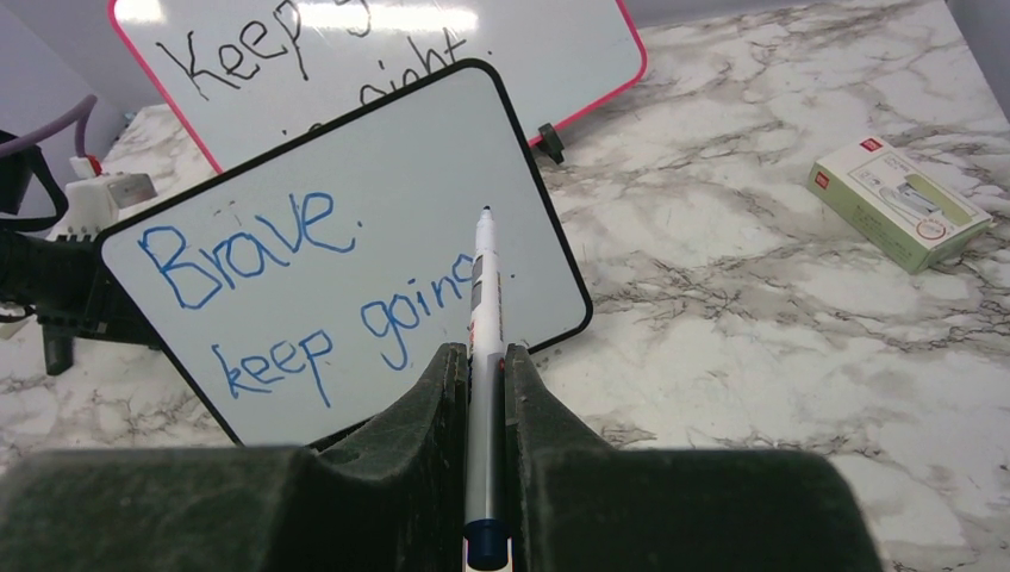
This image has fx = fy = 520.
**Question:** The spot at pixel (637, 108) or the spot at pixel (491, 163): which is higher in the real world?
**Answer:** the spot at pixel (491, 163)

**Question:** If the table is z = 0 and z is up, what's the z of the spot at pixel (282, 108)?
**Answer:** 0.130 metres

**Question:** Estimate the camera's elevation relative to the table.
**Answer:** 0.382 metres

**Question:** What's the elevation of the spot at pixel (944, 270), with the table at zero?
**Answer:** 0.000 metres

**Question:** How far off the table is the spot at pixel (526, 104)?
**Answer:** 0.059 metres

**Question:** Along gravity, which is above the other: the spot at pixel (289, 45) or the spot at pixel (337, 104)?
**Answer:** the spot at pixel (289, 45)

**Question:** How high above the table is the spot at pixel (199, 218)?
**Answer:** 0.178 metres

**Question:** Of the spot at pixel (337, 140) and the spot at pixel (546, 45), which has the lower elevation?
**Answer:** the spot at pixel (546, 45)

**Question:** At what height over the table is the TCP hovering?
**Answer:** 0.251 metres

